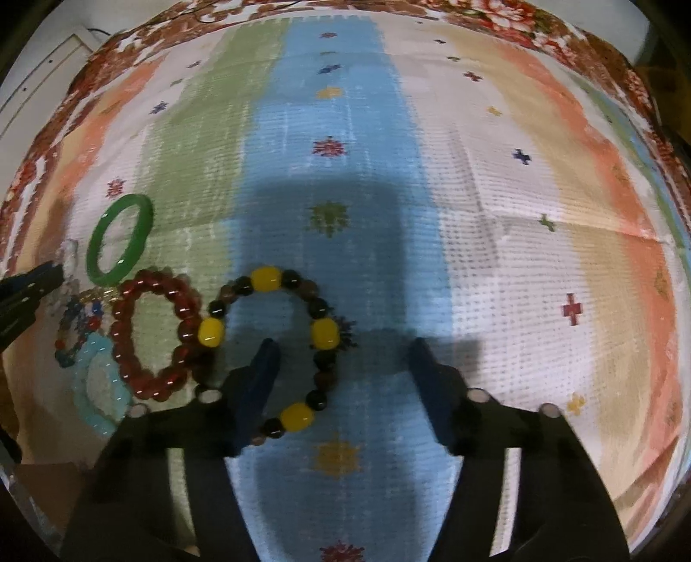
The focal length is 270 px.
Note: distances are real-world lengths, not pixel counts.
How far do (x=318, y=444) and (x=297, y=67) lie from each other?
0.30 m

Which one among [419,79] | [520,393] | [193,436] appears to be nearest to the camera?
[193,436]

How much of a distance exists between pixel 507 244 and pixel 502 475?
0.12m

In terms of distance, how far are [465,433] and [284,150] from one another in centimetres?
17.7

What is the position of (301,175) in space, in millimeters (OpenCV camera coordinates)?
(-26, -62, 149)

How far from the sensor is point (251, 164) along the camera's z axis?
153 millimetres

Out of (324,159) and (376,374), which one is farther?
(324,159)

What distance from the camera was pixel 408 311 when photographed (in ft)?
0.40

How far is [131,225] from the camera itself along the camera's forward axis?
143 mm

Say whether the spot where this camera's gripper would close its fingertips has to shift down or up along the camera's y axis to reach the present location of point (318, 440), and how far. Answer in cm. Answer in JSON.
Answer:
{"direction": "down", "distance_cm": 3.6}

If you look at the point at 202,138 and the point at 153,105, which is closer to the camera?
the point at 202,138

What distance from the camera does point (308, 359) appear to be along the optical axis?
0.12m

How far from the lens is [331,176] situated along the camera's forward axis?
0.15 metres

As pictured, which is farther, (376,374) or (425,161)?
(425,161)

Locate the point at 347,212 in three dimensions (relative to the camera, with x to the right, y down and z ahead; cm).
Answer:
(0.1, -3.6, 13.9)

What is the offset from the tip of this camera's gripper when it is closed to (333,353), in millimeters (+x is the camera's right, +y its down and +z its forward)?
(-7, -4, -15)

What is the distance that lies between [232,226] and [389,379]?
11.5 centimetres

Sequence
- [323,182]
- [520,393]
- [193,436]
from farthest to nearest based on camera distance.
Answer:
[323,182] → [520,393] → [193,436]

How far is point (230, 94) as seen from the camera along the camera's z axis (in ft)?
0.61

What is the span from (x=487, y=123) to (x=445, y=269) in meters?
0.14

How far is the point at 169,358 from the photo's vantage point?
0.12 m

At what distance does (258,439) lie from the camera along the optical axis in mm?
98

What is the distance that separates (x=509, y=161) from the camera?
152 mm

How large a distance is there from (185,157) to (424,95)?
0.648 feet

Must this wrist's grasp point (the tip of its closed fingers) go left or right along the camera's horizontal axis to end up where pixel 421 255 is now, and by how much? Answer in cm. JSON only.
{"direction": "right", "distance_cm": 3.7}

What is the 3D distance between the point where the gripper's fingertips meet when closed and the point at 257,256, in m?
0.07

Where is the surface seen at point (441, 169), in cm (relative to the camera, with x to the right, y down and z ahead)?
(6.0, -6.9, 14.8)
